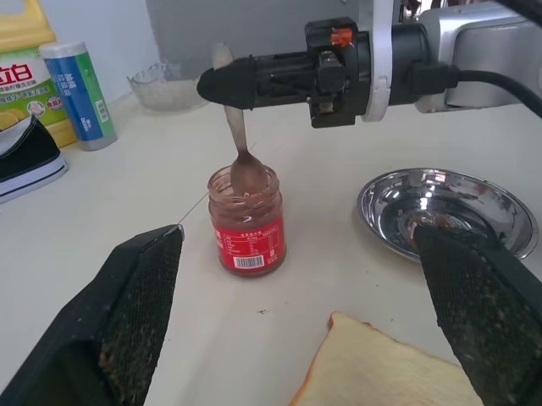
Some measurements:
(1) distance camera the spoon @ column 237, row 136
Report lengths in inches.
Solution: 8.9
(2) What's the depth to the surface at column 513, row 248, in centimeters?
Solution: 24.8
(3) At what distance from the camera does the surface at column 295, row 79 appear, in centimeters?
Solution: 19.6
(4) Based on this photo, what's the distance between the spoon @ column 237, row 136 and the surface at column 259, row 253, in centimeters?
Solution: 8.8
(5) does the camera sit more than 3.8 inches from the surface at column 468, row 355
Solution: no
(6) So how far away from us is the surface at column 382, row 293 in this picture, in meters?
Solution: 0.240
